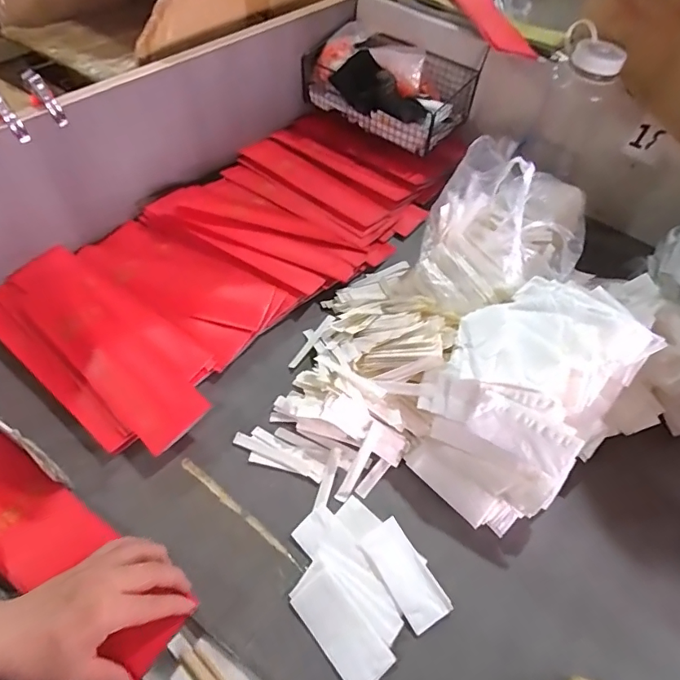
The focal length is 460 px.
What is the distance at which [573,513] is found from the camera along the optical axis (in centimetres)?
50.2

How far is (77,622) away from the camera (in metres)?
0.33

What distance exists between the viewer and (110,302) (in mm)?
572

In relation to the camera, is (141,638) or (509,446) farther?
(509,446)

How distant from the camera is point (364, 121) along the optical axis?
31.38 inches

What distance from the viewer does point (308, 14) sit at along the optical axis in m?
0.74

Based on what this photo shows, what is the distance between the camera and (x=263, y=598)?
426 millimetres

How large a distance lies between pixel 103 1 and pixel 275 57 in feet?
1.31

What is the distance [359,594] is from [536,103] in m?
0.74

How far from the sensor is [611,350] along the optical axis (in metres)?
0.48

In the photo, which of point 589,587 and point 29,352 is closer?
point 589,587

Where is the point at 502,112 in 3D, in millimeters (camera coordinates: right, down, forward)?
(278, -389, 785)

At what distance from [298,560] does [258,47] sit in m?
0.71

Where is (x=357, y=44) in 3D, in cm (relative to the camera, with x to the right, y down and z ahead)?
(3.0, -50.8, 79.0)

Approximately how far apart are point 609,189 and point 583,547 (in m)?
0.61

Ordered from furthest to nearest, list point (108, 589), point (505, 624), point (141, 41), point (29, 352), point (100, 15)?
point (100, 15)
point (141, 41)
point (29, 352)
point (505, 624)
point (108, 589)

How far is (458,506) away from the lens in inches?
19.30

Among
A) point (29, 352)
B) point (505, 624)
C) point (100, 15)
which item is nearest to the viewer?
point (505, 624)

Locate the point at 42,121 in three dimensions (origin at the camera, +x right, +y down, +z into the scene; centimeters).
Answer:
(-33.9, -24.9, 52.4)

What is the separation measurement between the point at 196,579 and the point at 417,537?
219 millimetres

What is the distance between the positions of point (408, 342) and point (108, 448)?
1.118ft

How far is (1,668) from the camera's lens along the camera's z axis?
1.036 ft

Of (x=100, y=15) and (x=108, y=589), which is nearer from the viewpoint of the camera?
(x=108, y=589)
